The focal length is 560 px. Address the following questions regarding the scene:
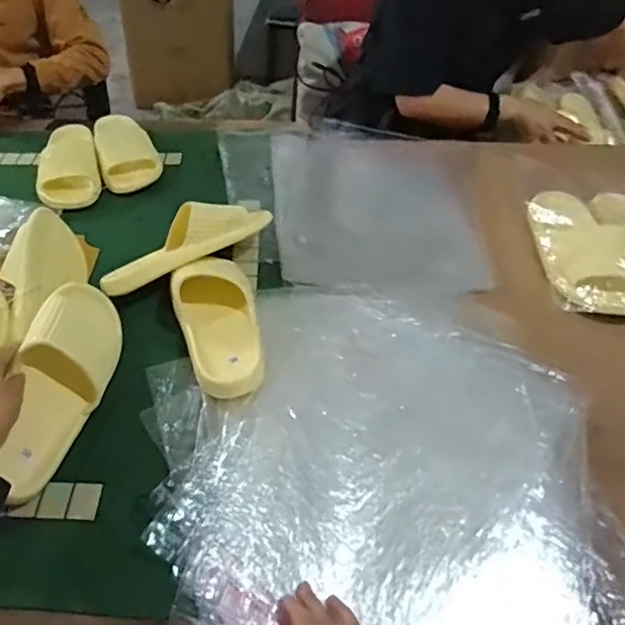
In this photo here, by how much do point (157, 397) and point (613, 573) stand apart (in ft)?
1.54

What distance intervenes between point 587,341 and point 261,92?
1.69 m

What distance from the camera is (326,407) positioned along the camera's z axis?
60.5 cm

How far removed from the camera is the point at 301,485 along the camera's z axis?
1.790 feet

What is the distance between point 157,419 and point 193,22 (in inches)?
74.69

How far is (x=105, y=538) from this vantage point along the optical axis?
20.28 inches

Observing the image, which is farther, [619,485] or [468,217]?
[468,217]

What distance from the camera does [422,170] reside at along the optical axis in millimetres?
951

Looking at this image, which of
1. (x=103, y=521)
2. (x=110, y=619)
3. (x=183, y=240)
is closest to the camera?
(x=110, y=619)

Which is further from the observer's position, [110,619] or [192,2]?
[192,2]

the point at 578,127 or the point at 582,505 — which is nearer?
the point at 582,505

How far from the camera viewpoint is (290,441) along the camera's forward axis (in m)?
0.57

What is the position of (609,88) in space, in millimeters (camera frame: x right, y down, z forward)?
(581, -445, 1208)

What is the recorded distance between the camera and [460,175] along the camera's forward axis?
947 mm

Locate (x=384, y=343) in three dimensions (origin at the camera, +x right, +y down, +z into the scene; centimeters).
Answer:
(8.2, 3.7, 67.7)

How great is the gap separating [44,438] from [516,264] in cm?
64.0

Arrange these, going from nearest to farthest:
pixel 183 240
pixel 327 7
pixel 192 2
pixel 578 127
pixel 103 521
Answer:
pixel 103 521 < pixel 183 240 < pixel 578 127 < pixel 327 7 < pixel 192 2

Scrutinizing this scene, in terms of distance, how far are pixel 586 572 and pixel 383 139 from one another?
2.376ft

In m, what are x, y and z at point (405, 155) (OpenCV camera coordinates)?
(0.151, -0.263, 0.975)

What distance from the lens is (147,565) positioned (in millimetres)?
500

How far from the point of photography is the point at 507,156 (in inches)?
38.85

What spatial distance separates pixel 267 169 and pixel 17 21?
65.9cm

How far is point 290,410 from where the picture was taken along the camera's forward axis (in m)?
0.58
